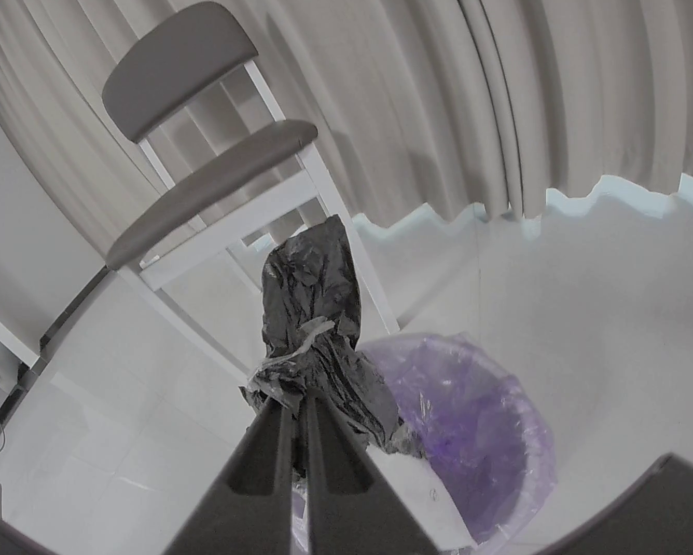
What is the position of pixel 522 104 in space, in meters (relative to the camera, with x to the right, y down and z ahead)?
(0.362, -0.322, 0.425)

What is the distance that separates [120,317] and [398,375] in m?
1.678

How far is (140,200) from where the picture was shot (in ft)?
3.912

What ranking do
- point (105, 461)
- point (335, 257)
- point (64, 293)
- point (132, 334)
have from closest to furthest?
point (335, 257)
point (105, 461)
point (132, 334)
point (64, 293)

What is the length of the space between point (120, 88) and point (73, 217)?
226.2 cm

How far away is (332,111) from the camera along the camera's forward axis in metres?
0.574

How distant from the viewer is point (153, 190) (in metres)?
1.103

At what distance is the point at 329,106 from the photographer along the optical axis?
0.563 metres

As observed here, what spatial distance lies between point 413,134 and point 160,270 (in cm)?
62.3

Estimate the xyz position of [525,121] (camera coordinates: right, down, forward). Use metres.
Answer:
(0.376, -0.298, 0.447)

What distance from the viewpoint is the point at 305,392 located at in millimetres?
86

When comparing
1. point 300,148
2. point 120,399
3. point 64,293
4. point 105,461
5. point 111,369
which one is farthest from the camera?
point 64,293

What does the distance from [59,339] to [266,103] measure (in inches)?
105.34

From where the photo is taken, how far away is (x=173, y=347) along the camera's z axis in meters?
0.832

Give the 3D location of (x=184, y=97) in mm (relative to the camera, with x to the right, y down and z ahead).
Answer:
(-369, -426, 472)

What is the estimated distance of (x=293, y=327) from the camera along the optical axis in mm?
91

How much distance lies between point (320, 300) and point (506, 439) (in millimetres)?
211

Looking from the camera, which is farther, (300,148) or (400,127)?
(400,127)

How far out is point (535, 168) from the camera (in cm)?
51.3

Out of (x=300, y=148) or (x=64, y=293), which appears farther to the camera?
(x=64, y=293)

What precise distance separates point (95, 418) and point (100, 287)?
1990mm

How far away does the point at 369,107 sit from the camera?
0.594 metres

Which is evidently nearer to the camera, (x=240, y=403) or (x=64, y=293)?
(x=240, y=403)
